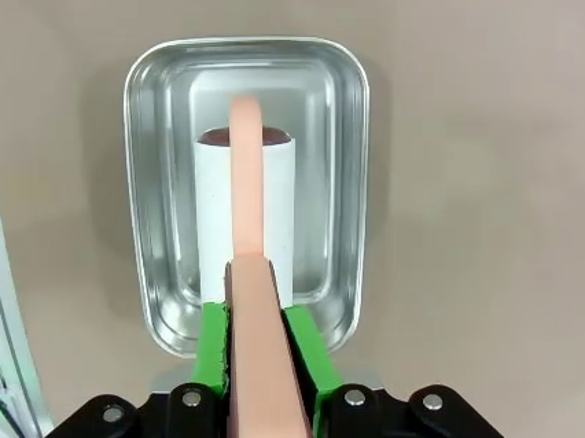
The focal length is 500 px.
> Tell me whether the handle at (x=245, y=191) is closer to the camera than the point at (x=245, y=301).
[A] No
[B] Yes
A
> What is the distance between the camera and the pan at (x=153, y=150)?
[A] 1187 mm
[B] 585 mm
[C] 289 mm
C
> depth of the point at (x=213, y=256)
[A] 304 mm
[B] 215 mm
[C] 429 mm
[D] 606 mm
B
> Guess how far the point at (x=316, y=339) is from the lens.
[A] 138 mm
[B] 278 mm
A
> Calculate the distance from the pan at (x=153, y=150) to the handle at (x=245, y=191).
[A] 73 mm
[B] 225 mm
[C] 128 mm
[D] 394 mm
C
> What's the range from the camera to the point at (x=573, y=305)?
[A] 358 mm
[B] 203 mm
A
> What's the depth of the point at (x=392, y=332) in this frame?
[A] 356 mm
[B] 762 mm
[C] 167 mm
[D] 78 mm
A
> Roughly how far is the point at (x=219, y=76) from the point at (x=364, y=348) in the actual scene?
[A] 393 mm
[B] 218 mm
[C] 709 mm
B
